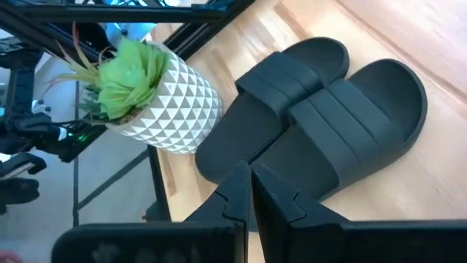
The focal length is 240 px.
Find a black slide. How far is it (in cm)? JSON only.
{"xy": [299, 69], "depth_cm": 27.0}
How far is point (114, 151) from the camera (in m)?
2.337
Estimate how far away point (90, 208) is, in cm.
225.0
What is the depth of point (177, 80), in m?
0.296
